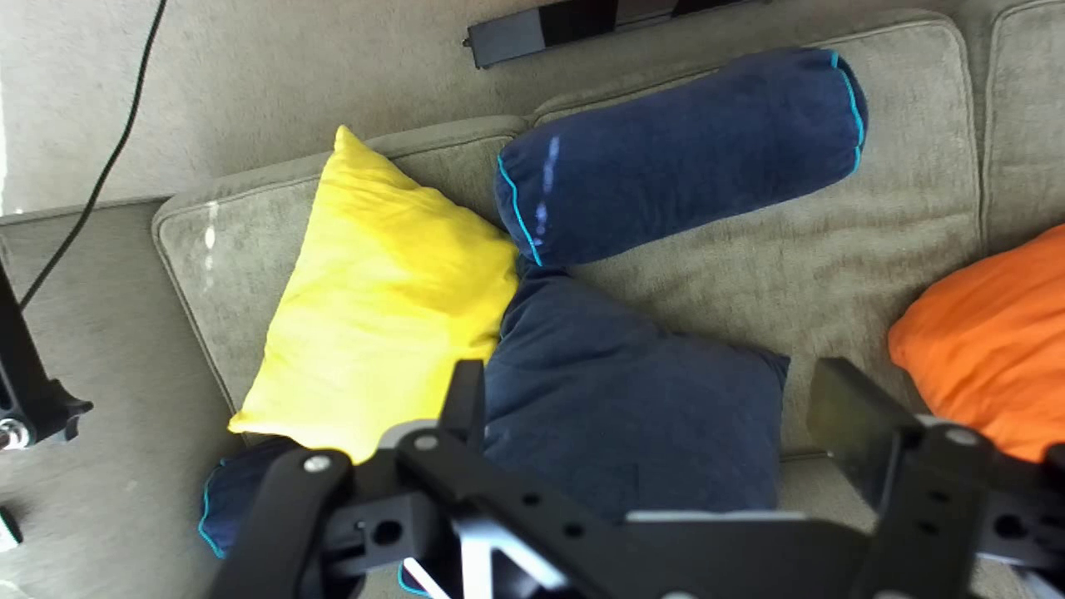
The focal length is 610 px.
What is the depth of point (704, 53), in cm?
113.0
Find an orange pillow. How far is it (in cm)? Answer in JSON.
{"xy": [998, 341], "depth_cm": 71.2}
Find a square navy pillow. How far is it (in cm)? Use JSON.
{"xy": [641, 399], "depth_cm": 67.8}
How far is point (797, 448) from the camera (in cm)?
89.7
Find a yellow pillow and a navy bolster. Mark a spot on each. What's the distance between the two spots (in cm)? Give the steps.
Yellow pillow: pixel (391, 309), depth ≈ 73.5 cm
Navy bolster: pixel (682, 154), depth ≈ 67.0 cm
Gap in the image plane ≈ 37.6 cm
Depth gap = 73.5 - 67.0 = 6.5 cm
Total distance = sqrt(gap in the image plane^2 + depth gap^2) = sqrt(37.6^2 + 6.5^2) = 38.2 cm
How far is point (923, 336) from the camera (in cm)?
76.9
